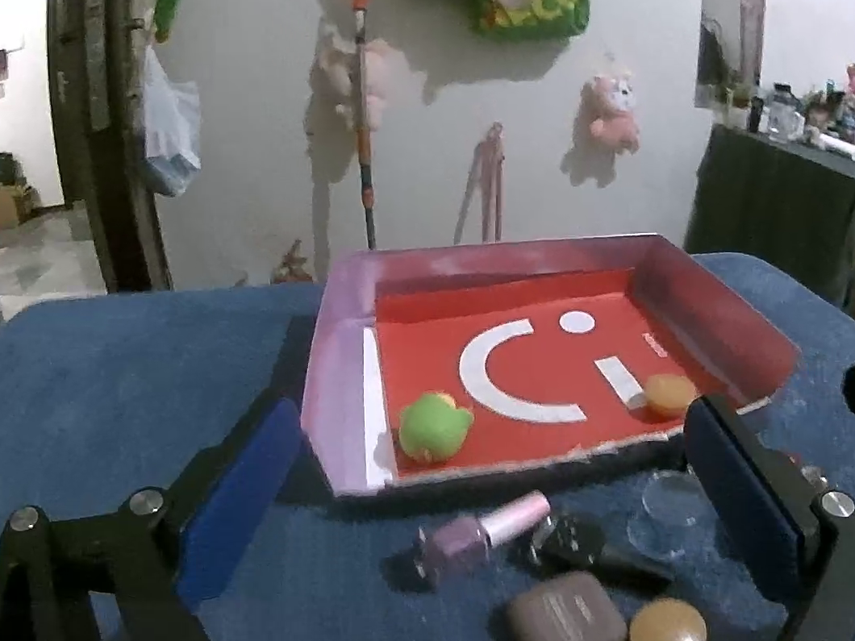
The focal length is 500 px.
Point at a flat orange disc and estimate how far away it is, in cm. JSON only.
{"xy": [667, 633], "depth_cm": 17.1}
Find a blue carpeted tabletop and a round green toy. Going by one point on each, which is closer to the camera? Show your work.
Blue carpeted tabletop: pixel (89, 389), depth ≈ 31.7 cm
Round green toy: pixel (431, 428), depth ≈ 28.4 cm
Depths: 28.4 < 31.7
Closer to the camera: round green toy
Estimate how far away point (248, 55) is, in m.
1.209
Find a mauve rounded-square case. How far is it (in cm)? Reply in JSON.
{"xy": [565, 622], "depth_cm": 18.1}
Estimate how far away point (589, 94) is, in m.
1.463
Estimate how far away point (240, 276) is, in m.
1.471
